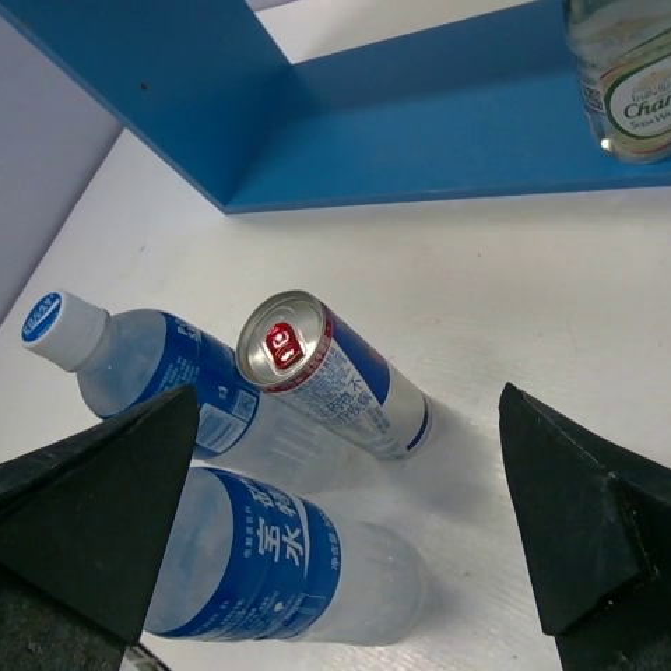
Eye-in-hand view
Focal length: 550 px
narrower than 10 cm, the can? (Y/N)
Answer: Y
